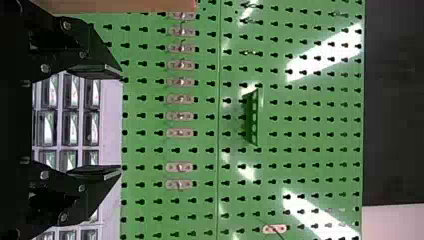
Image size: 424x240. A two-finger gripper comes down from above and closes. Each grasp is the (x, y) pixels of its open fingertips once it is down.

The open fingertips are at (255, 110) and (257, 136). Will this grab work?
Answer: No

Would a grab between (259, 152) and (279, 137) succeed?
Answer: No

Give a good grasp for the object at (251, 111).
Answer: [[246, 119], [265, 113]]

